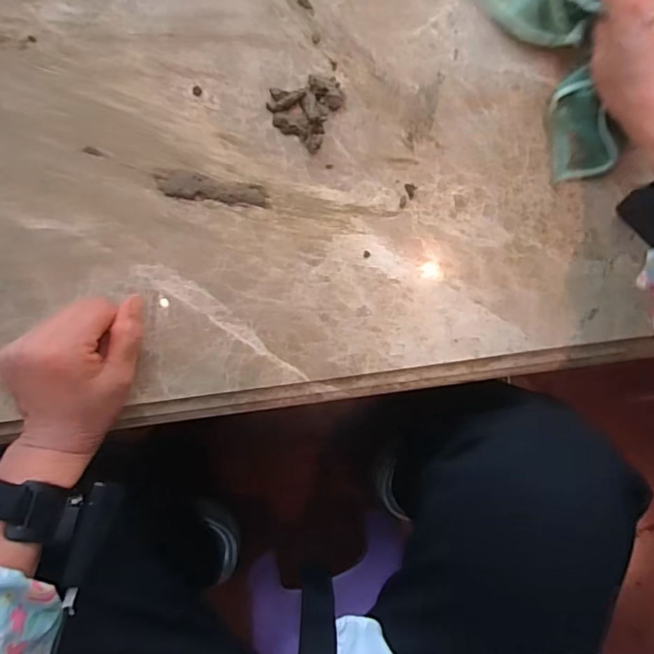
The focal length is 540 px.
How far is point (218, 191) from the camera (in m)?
0.400
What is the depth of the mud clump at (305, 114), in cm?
39.8
